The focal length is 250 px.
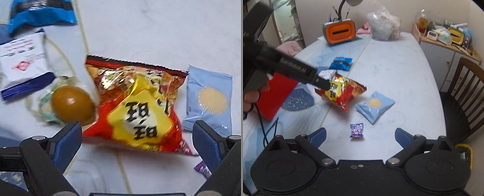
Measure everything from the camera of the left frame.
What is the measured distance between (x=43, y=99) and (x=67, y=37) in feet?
0.298

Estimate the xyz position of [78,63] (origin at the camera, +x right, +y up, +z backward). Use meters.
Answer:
(-0.049, 0.039, -0.279)

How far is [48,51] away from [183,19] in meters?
0.187

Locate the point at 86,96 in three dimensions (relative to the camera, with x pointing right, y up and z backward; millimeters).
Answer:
(-32, 1, -233)

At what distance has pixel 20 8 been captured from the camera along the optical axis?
0.896ft

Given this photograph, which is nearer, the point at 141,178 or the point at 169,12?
the point at 141,178

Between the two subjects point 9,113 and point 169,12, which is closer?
point 9,113

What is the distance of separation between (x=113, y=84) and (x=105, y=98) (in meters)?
0.014

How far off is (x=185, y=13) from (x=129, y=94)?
0.636 feet

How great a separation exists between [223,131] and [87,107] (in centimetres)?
14.5

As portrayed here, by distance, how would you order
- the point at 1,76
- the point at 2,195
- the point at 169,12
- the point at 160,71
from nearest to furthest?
the point at 2,195
the point at 160,71
the point at 1,76
the point at 169,12

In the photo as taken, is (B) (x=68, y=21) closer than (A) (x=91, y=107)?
No

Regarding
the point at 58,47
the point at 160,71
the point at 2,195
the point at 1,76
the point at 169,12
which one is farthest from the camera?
the point at 169,12

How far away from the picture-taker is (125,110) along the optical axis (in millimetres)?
198

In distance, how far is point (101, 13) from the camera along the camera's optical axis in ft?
1.029

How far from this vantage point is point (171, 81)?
0.228m

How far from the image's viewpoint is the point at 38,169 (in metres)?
0.081

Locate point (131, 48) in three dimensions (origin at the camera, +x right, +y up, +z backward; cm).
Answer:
(1.3, 6.0, -29.5)

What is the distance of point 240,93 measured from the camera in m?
0.282

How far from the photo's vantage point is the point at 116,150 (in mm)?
242

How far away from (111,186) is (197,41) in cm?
21.0

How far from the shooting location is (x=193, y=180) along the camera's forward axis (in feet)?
0.770

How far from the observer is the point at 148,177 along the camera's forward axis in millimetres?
233
